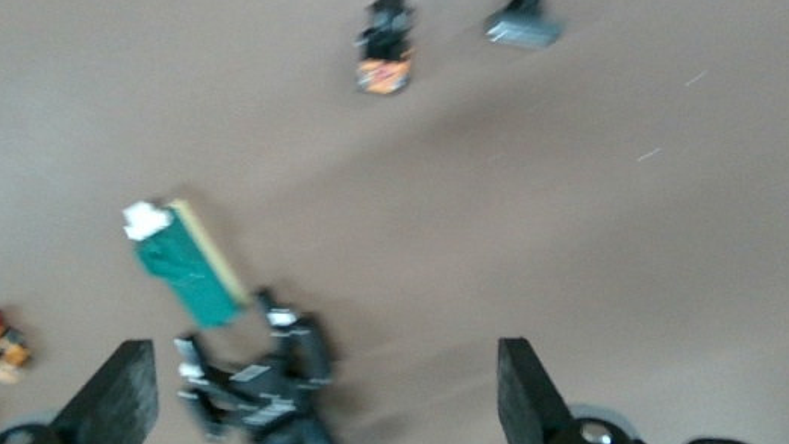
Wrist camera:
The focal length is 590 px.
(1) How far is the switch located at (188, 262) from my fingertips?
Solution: 0.383 m
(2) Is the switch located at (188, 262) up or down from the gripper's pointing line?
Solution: down
